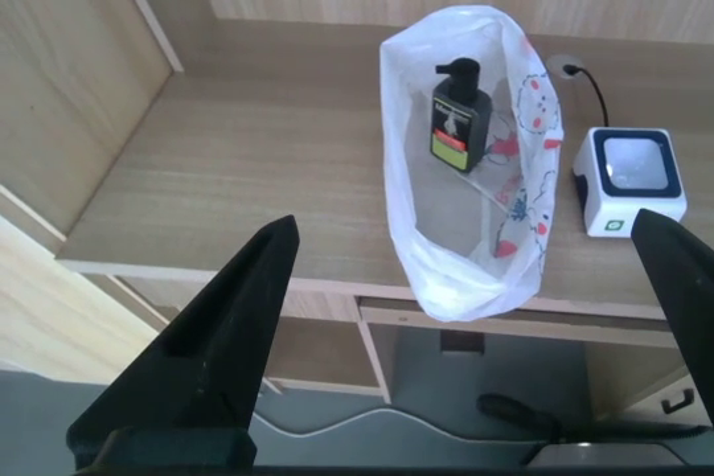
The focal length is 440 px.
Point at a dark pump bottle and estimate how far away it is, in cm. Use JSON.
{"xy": [459, 101], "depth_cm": 44.5}
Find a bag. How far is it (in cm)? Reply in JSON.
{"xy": [468, 220], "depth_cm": 47.9}
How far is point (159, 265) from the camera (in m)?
0.448
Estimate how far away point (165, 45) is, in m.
0.585
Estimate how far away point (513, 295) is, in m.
0.403
